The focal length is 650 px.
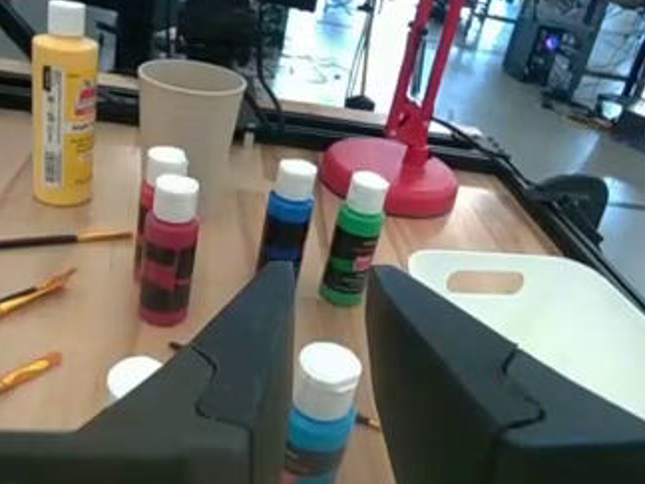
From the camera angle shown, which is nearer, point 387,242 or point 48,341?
point 48,341

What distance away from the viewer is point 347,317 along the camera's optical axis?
0.479 metres

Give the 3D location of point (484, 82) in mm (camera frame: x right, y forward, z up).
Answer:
(1237, 5008, 1226)

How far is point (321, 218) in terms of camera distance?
2.015 feet

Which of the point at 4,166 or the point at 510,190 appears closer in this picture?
the point at 4,166

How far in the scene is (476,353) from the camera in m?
0.076

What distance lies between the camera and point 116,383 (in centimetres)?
23.4

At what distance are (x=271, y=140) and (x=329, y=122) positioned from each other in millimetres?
91

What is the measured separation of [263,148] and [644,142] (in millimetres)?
4126

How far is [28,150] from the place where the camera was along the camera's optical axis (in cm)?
60.9

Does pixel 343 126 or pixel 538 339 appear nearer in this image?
pixel 538 339

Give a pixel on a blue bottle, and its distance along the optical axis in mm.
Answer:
[317,437], 274 mm

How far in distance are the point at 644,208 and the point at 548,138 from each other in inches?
34.65

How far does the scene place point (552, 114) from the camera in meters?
4.561

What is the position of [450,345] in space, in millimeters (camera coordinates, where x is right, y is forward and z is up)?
(15, 77, -12)

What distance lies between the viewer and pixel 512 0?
18.369 feet

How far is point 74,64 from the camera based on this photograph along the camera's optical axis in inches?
18.53

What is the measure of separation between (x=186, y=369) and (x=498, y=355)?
0.035 meters
